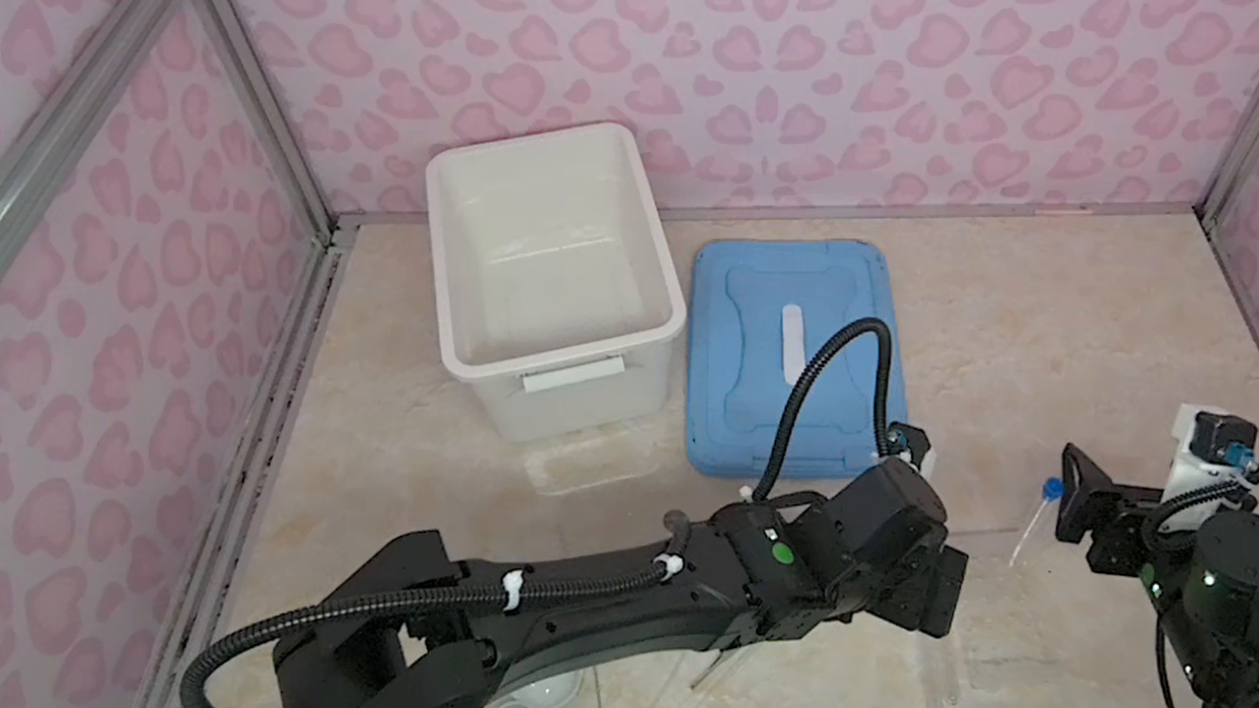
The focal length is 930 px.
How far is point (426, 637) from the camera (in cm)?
49.1
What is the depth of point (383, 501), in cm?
98.2
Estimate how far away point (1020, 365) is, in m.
1.08
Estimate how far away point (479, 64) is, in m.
1.09
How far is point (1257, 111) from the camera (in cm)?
113.0
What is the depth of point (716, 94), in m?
1.13
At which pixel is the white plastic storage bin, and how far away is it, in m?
(555, 289), 1.154 m
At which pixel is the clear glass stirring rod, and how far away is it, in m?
(673, 671), 0.863 m
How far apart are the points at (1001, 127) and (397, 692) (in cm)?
97.9
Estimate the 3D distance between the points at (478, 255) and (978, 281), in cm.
62.3
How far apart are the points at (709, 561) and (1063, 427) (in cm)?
61.3
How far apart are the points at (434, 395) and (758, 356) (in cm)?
37.1
